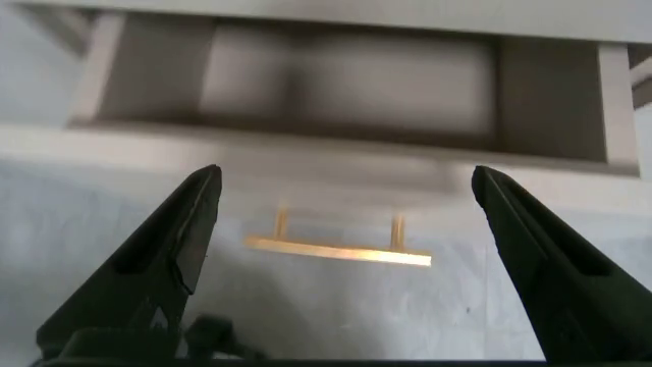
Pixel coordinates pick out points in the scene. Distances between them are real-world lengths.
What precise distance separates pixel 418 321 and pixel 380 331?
0.08 meters

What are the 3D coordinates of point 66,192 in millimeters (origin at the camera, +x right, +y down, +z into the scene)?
(-570, 20, 732)

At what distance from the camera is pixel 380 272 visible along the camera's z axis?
676 millimetres

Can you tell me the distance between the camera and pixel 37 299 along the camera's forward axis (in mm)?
689

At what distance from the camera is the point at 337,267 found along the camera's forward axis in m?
0.68

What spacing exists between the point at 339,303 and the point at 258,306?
0.538 feet

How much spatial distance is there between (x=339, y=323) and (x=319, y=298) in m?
0.06

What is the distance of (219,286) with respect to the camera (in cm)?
67.4

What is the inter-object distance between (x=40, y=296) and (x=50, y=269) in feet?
0.18

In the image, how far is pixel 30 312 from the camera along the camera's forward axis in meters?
0.68

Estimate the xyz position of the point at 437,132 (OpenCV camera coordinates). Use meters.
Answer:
(0.127, -0.058, 0.378)

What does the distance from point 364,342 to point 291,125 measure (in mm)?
475

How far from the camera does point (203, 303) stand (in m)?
0.67

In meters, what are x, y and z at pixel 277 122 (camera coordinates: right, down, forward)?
(-0.056, -0.071, 0.393)

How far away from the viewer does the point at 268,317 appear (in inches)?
26.28

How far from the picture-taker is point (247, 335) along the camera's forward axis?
0.66 meters

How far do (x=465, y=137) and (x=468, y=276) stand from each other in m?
0.41

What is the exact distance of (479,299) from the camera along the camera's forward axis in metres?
0.67
